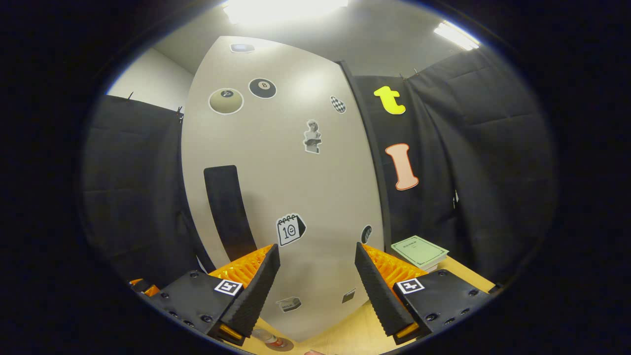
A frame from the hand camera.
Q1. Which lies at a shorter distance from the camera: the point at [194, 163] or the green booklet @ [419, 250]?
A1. the point at [194, 163]

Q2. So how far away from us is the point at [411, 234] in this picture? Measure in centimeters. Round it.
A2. 76 cm

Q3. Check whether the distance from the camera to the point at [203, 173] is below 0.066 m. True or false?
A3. false

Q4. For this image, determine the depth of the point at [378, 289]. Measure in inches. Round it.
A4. 3 in

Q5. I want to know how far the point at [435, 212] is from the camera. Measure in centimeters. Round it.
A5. 74 cm

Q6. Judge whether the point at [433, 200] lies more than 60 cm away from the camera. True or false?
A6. true

